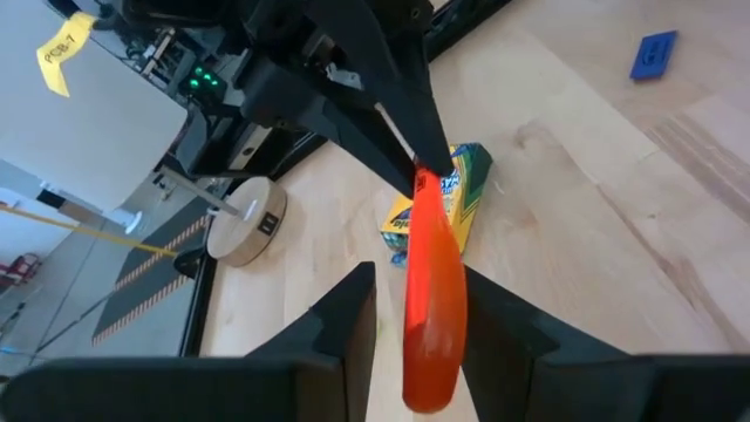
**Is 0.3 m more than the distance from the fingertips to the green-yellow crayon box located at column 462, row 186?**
yes

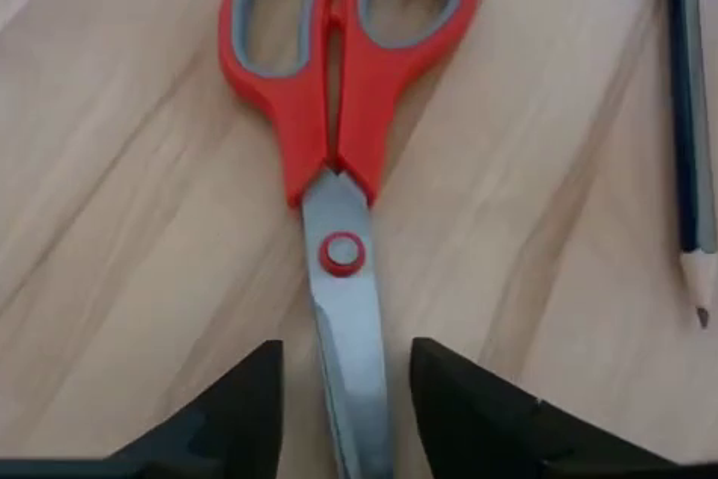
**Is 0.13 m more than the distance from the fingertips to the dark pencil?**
yes

